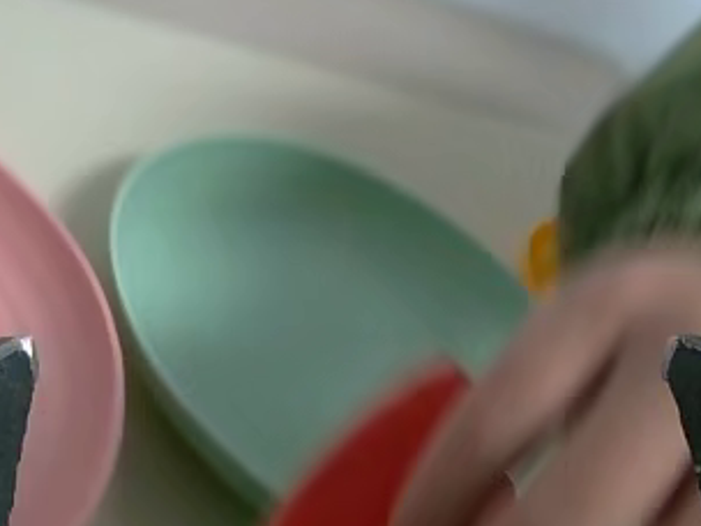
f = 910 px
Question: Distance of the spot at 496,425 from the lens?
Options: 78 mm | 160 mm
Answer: 160 mm

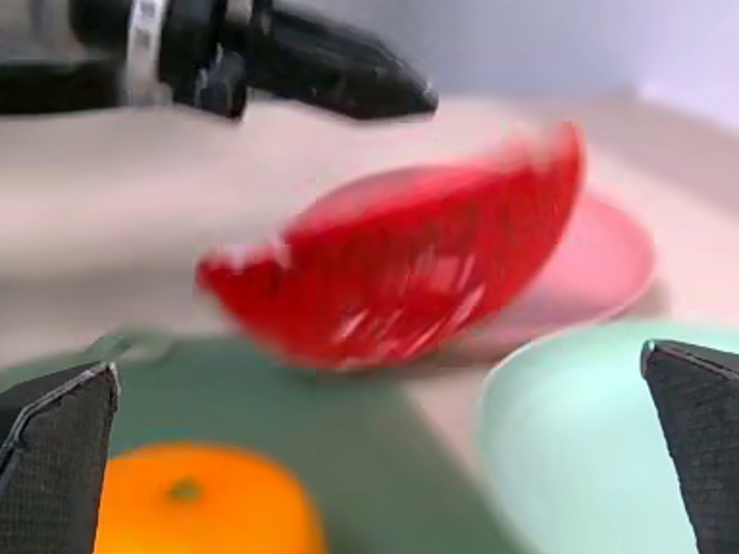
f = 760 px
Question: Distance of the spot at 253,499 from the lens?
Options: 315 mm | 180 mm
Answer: 180 mm

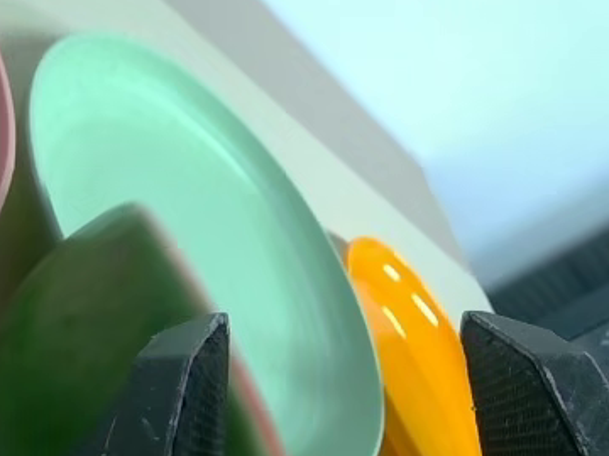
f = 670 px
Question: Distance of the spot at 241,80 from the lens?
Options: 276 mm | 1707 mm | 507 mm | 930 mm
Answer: 507 mm

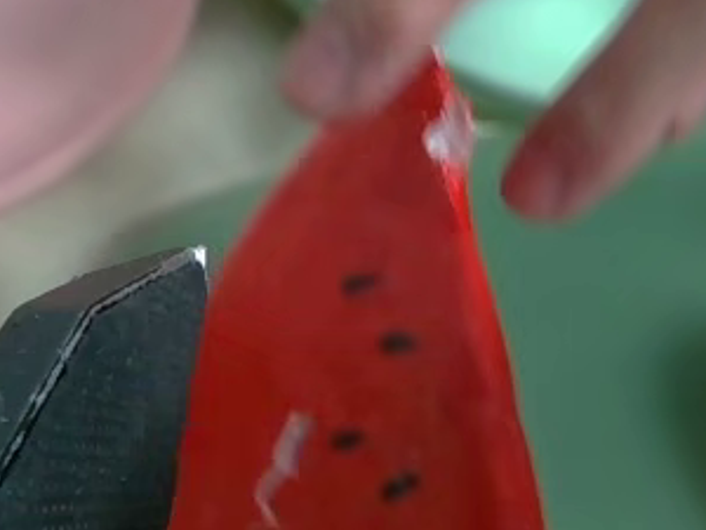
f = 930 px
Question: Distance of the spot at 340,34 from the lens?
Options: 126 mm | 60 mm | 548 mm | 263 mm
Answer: 126 mm

